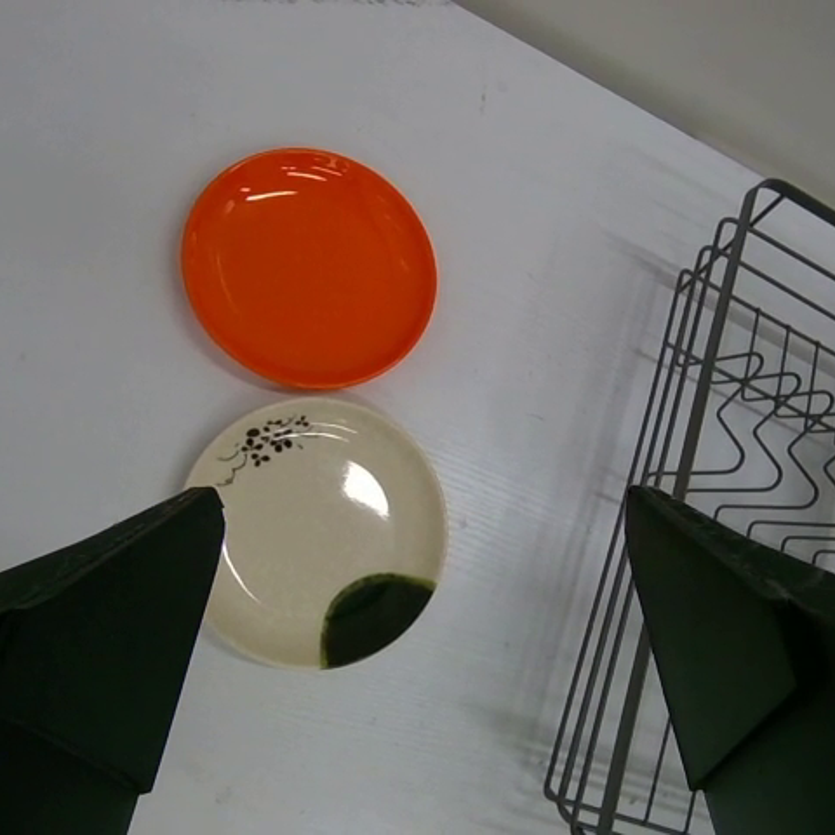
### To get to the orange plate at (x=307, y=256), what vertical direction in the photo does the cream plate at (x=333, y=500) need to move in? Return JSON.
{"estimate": "up"}

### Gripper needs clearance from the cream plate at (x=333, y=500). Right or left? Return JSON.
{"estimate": "right"}

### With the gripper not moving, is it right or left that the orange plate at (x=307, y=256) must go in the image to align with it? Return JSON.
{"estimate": "right"}

